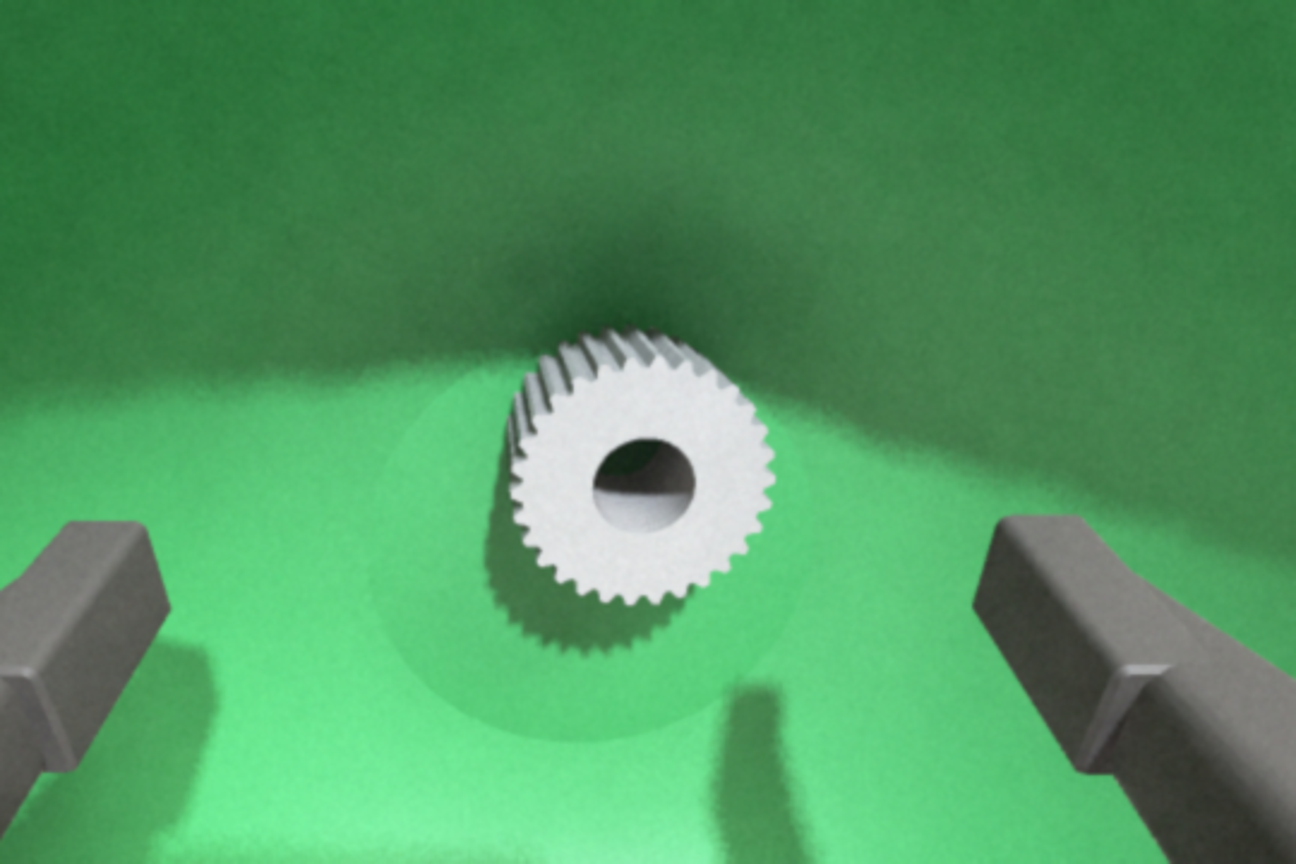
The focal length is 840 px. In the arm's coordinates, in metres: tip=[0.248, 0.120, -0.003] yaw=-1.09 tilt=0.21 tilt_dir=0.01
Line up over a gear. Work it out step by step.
Gear: pixel (654, 502)
Spot straight below the gripper: (544, 464)
Error right in the image ≈ 0.017 m
Error up in the image ≈ -0.010 m
Image right, in the arm's axes = (cos(yaw), sin(yaw)) = (cos(-1.09), sin(-1.09)) = (0.462, -0.887)
Image up, in the arm's axes = (-sin(yaw), cos(yaw)) = (0.887, 0.462)
Move = error right × image right + error up × image up = 0.017 × (0.462, -0.887) + (-0.010) × (0.887, 0.462) = (-0.001, -0.020) m
New position = tip + move = (0.248, 0.120) + (-0.001, -0.020) = (0.247, 0.100) m
Length of the move = √((-0.001)² + (-0.020)²) = 0.02002 m
Lined up before the move (within 0.02 m)? 0.02002 ≥ 0.02, so no
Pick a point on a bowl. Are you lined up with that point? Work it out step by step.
Bowl: pixel (373, 322)
Spot straight below the gripper: (544, 464)
Error right in the image ≈ -0.024 m
Error up in the image ≈ 0.017 m
Image right, in the arm's axes = (cos(yaw), sin(yaw)) = (cos(-1.09), sin(-1.09)) = (0.462, -0.887)
Image up, in the arm's axes = (-sin(yaw), cos(yaw)) = (0.887, 0.462)
Move = error right × image right + error up × image up = -0.024 × (0.462, -0.887) + 0.017 × (0.887, 0.462) = (0.004, 0.029) m
New position = tip + move = (0.248, 0.120) + (0.004, 0.029) = (0.252, 0.149) m
Length of the move = √(0.004² + 0.029²) = 0.029 m
Lined up (within 0.02 m)? 0.029 ≥ 0.02, so no
